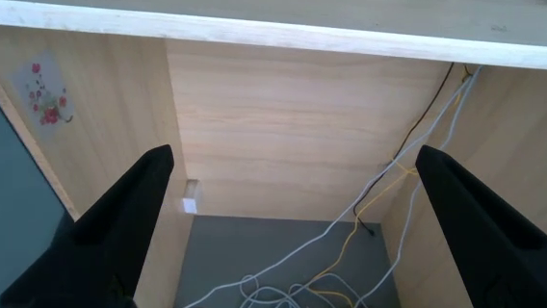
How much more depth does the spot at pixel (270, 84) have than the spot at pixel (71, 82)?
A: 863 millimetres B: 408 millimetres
B
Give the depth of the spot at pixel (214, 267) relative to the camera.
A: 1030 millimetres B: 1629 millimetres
A
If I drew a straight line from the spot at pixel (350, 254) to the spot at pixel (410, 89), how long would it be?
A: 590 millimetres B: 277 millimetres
A
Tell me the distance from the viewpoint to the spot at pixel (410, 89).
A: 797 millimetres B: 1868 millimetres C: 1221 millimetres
A
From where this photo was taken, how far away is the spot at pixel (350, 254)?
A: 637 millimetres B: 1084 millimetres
B
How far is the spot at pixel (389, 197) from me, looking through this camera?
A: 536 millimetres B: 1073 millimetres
B
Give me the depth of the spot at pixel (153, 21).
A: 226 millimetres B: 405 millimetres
A
